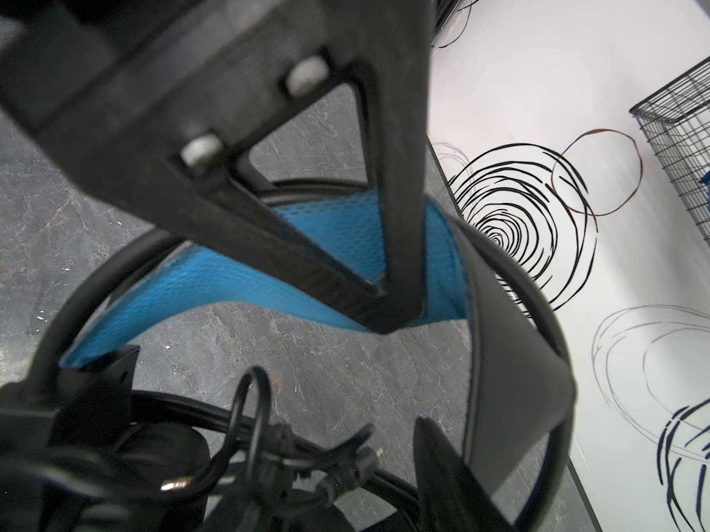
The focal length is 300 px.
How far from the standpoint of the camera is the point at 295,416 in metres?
0.342

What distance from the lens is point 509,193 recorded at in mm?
576

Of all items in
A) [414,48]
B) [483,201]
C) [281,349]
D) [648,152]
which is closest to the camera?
[414,48]

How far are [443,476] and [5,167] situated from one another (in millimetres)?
462

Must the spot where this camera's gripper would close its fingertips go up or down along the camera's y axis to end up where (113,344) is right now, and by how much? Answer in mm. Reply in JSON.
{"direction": "up", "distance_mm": 27}

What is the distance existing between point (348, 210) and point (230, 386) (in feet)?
1.021

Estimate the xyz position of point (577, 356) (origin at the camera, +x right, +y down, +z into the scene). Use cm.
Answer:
(38.4, 14.6, 51.6)

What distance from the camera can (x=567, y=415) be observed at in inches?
3.68

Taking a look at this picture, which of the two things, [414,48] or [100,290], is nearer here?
[414,48]

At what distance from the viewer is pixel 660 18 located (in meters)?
0.384

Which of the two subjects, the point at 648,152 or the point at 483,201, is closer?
the point at 648,152

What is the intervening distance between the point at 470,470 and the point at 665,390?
22.24 inches

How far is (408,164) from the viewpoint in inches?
2.44

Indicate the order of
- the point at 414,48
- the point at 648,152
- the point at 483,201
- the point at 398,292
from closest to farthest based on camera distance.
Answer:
the point at 414,48 → the point at 398,292 → the point at 648,152 → the point at 483,201

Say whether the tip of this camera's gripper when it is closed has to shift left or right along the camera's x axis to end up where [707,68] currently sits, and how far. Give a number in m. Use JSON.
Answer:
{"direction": "right", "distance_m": 0.287}

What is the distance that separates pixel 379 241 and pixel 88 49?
0.061 m

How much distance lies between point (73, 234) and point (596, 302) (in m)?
0.712

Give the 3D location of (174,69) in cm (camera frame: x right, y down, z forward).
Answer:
(-2.5, -2.6, 4.2)

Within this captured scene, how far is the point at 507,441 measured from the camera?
0.264ft

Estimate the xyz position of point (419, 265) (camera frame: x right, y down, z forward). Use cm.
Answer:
(1.6, 0.0, 7.6)

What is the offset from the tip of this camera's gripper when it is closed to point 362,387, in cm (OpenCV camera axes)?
(1.2, 9.8, 29.6)

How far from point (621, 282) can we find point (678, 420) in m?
0.189

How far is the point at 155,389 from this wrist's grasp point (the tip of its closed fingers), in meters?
0.285

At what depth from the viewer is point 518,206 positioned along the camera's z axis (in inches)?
22.31

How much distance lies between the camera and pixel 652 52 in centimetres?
39.6

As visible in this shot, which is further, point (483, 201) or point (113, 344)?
point (483, 201)

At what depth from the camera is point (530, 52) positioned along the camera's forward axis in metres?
0.514
